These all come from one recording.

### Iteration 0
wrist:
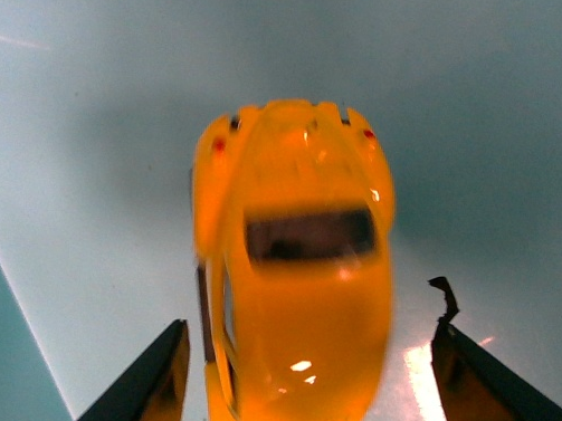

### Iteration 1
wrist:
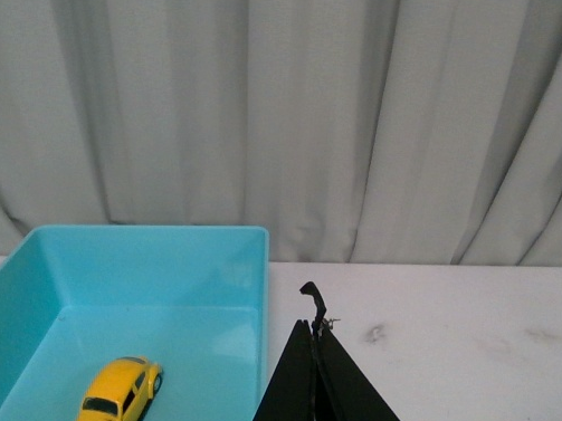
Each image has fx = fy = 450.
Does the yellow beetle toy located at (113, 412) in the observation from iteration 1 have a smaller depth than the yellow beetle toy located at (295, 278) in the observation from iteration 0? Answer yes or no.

no

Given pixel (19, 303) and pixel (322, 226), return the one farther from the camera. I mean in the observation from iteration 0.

pixel (19, 303)

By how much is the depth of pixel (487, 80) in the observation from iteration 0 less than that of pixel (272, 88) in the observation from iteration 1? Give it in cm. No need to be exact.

31 centimeters

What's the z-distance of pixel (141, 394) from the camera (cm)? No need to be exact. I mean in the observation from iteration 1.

about 36 centimeters

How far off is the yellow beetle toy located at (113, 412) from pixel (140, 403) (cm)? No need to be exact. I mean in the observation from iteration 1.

about 3 centimeters

